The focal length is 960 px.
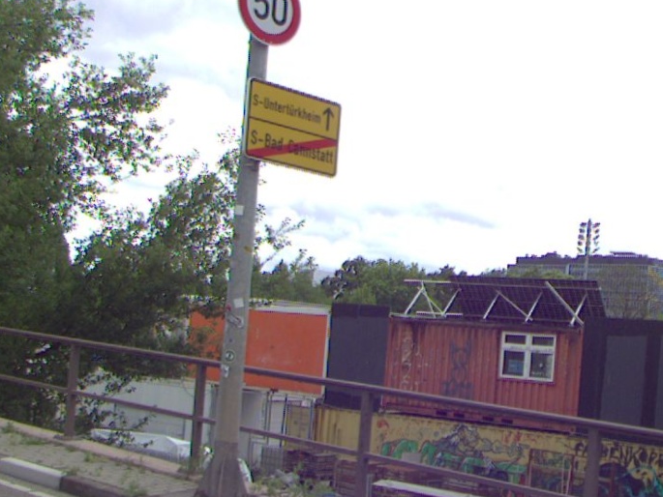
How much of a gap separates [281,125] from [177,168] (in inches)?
345

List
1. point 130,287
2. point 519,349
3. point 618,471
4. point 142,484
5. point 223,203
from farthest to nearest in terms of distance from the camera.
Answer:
point 519,349
point 618,471
point 130,287
point 223,203
point 142,484

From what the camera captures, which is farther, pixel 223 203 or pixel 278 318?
pixel 278 318

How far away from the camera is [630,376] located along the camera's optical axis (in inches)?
905

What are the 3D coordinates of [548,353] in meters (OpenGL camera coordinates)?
(5.68, -2.62, -24.39)

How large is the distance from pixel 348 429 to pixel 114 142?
38.8 feet

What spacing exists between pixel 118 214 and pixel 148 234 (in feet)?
4.10

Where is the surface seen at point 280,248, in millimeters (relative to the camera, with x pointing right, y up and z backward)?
(-810, -28, -16220)

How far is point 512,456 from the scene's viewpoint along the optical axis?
24.7 metres

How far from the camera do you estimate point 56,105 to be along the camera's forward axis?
2116 centimetres

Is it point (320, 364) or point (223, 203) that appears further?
point (320, 364)

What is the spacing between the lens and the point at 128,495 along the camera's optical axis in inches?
303

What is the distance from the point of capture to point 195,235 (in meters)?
15.6

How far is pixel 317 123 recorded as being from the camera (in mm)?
8063

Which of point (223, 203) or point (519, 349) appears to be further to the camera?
point (519, 349)

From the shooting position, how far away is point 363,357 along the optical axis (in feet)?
91.6

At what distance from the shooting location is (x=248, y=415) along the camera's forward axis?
32.5 metres

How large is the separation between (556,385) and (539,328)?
62.7 inches

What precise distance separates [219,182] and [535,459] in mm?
12158

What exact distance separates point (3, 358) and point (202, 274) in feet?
11.9

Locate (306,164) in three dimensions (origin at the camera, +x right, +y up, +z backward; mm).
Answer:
(-181, 638, -7971)

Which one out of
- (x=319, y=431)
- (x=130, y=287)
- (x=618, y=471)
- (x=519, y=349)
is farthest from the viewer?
(x=319, y=431)

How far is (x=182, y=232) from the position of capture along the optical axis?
610 inches
